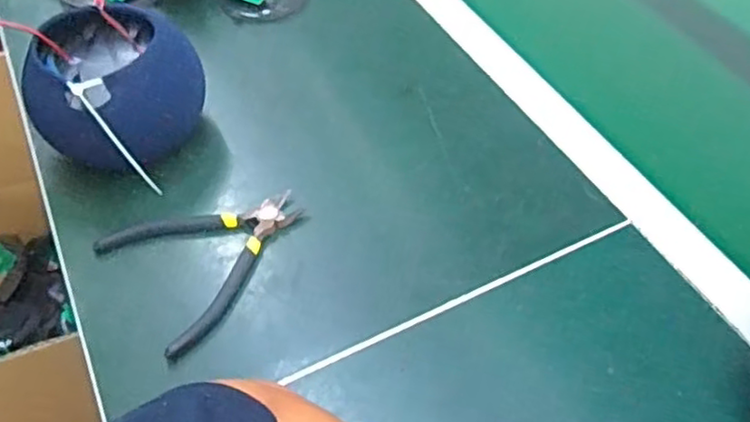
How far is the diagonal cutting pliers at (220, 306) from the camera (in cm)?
51.1
